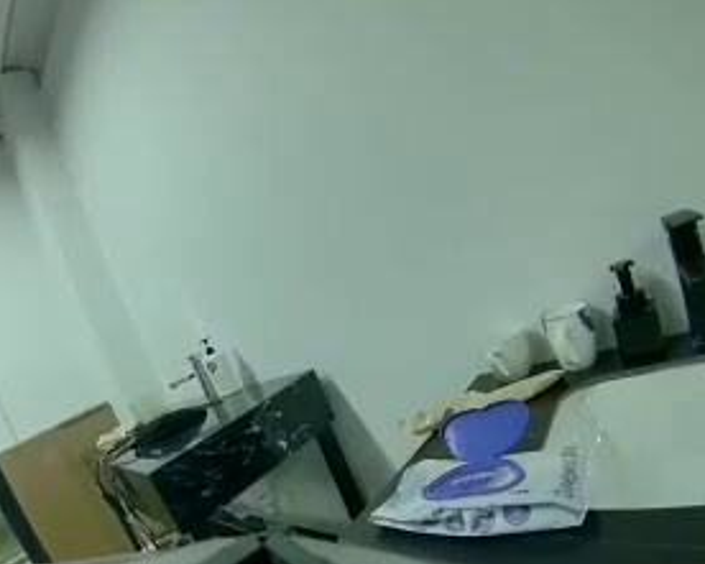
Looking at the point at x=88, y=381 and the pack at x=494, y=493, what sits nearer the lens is the pack at x=494, y=493.
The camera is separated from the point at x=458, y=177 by 699 millimeters.
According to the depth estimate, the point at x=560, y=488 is 301 millimeters from the camera.
